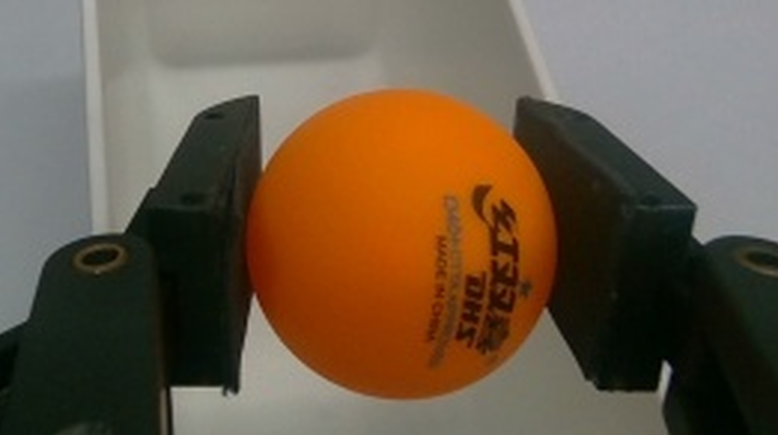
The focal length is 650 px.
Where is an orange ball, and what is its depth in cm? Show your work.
Location: (403, 216)
Opposite edges: (248, 244), (555, 244)
Apparent size = 555 - 248 = 307 px
Physical size ~ 4.2 cm
Depth = focal length * physical size / apparent size = 650 * 4.2 / 307 = 8.9 cm
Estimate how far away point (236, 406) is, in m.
0.194
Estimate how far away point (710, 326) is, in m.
0.069
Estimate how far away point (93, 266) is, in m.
0.072
